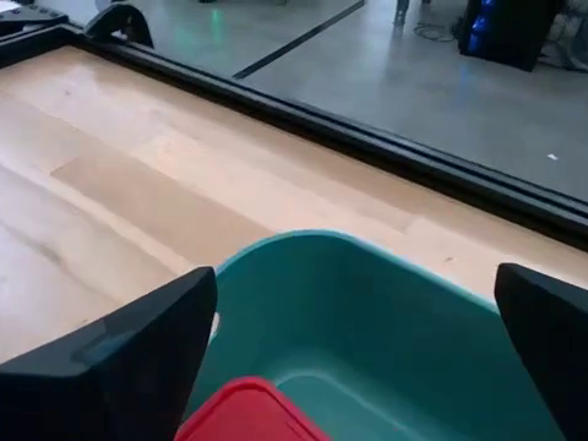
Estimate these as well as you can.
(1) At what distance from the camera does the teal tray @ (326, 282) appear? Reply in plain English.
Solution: It's roughly 171 millimetres from the lens.
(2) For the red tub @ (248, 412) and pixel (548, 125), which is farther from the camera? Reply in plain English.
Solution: Pixel (548, 125).
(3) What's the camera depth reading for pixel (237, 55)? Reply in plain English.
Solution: Close to 2558 millimetres.
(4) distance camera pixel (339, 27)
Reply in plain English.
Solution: It's about 2972 millimetres away.
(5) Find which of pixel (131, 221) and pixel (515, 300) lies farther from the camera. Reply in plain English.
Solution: I'd go with pixel (131, 221).
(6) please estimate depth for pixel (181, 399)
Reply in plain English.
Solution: Maybe 94 millimetres.
